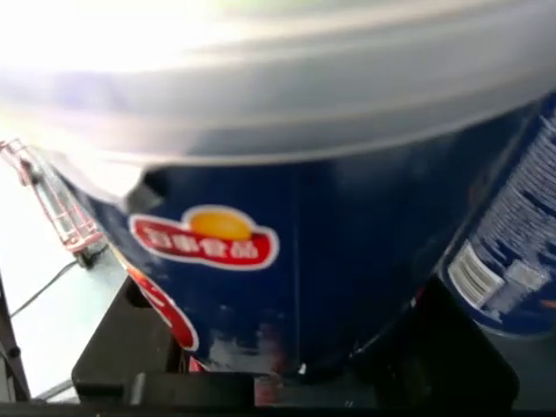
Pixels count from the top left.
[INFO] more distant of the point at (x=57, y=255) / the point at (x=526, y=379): The point at (x=57, y=255).
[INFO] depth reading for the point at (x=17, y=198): 4.5 feet.
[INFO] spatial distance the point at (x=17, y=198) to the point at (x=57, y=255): 1.1 feet.
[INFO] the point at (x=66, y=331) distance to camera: 3.6 feet.
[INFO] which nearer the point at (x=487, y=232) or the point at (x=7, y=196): The point at (x=487, y=232).
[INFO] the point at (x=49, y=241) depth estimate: 4.1 feet.
